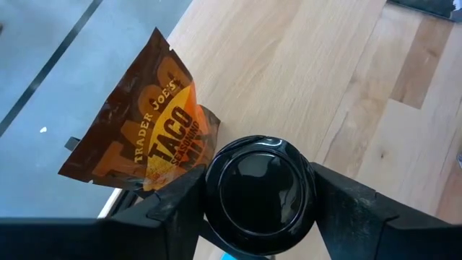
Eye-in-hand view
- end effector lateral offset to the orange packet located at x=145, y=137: Left by 5.7 centimetres
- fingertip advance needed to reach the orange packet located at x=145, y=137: 2.0 centimetres
